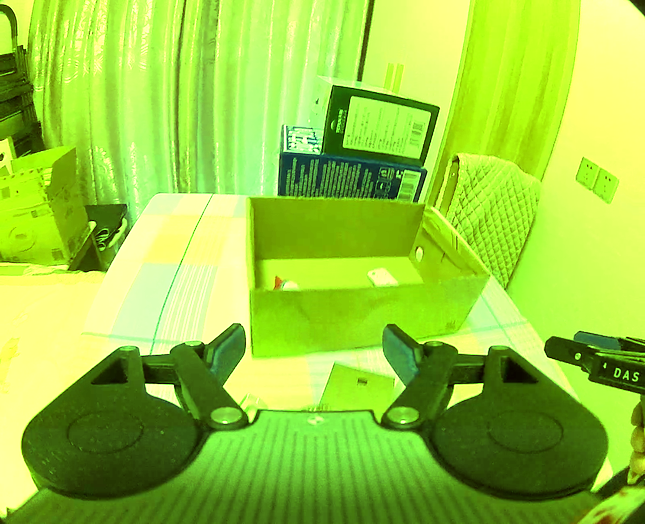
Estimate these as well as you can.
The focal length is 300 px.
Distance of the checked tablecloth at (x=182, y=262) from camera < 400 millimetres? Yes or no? no
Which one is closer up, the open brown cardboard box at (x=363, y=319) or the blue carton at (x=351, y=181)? the open brown cardboard box
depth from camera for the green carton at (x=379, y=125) ~482 millimetres
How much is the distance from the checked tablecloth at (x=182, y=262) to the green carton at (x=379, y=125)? ~428 millimetres
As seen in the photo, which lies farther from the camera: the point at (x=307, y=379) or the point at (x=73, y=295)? the point at (x=73, y=295)
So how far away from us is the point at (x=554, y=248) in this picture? ~818 millimetres
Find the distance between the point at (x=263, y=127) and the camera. ~1395 millimetres
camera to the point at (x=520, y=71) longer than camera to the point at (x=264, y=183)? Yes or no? no
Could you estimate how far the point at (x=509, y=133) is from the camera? ~732 millimetres
